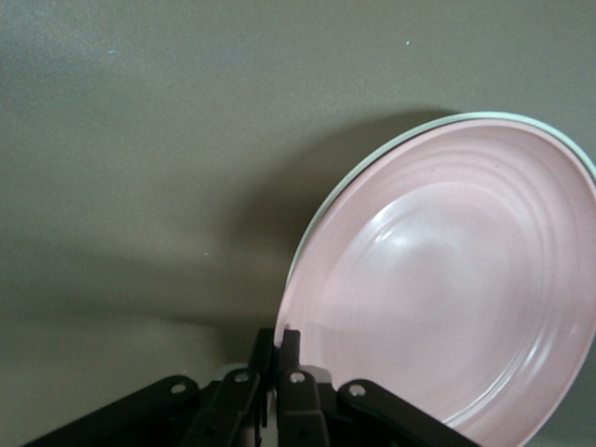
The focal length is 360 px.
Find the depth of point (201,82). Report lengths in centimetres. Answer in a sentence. Looking through the camera, point (201,82) is about 15.6 cm away.
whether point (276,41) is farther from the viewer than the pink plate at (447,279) No
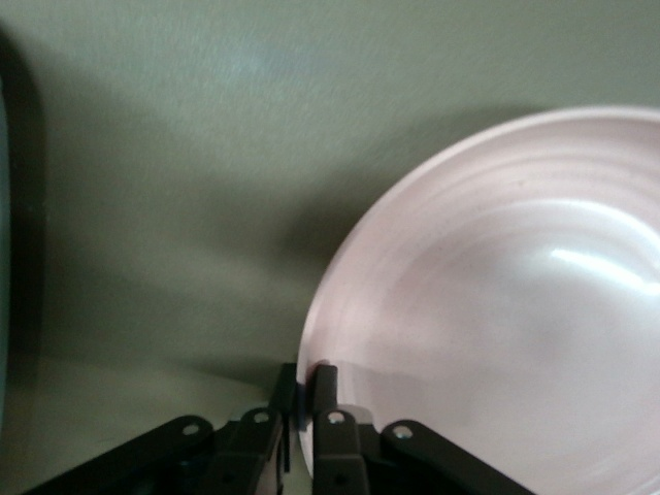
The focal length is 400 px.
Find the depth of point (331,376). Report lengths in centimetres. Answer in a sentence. Looking through the camera, point (331,376) is about 14.9 cm away.
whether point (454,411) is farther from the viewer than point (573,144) Yes
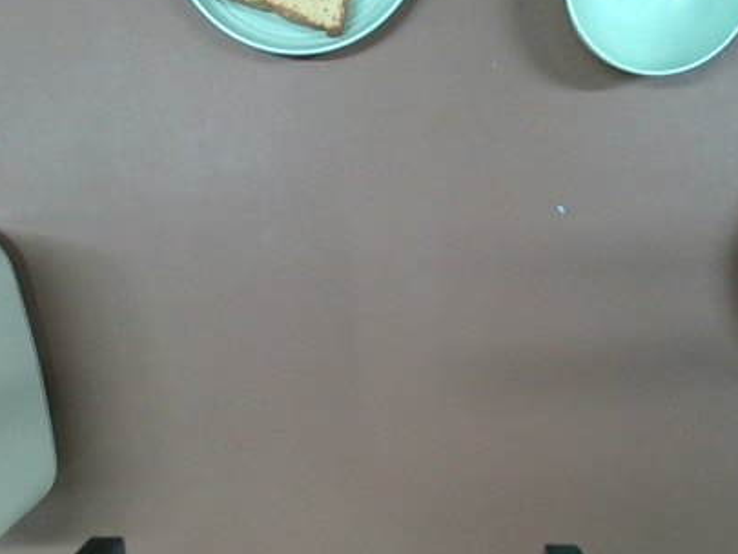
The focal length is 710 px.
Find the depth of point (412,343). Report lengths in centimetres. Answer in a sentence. Looking through the camera, point (412,343) is about 59.2 cm away.
